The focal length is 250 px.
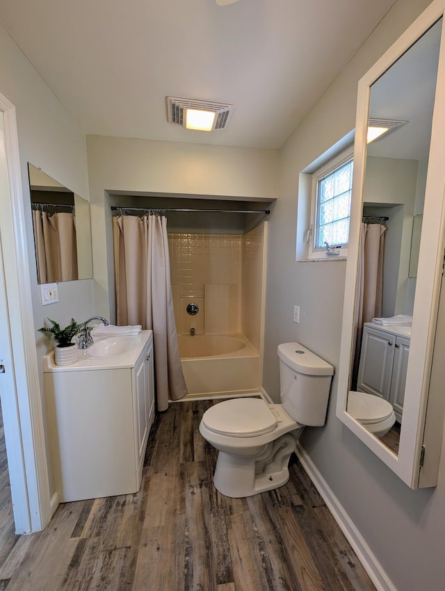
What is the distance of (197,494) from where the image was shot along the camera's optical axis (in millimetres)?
1503

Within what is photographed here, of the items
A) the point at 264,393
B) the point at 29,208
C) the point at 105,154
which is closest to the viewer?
the point at 29,208

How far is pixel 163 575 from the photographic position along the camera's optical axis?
1.09m

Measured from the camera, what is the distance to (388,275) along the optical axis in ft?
3.32

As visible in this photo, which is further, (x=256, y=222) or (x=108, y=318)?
(x=256, y=222)

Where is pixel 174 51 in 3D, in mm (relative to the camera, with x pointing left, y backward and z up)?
(227, -1179, 1163)

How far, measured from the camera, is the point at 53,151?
146 centimetres

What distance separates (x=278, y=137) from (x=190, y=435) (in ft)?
8.14

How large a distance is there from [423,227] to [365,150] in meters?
0.49

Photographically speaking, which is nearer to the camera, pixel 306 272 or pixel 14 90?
pixel 14 90

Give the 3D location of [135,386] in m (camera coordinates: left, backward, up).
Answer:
(0.51, -1.46, -0.54)

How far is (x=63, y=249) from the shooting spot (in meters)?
1.61

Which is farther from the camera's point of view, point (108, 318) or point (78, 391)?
point (108, 318)

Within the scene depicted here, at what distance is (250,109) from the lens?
1.59 meters

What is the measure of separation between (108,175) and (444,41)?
2.00 meters

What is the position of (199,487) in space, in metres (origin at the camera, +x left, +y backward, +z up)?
(0.14, -1.54, -1.20)

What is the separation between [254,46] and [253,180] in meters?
1.02

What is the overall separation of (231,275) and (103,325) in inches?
71.7

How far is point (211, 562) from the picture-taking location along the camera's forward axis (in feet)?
3.76

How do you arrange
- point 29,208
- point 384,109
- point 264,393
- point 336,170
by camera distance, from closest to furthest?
1. point 384,109
2. point 29,208
3. point 336,170
4. point 264,393

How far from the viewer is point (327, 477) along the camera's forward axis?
147 centimetres

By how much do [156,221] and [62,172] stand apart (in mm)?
792

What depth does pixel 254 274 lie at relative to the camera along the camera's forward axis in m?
2.84
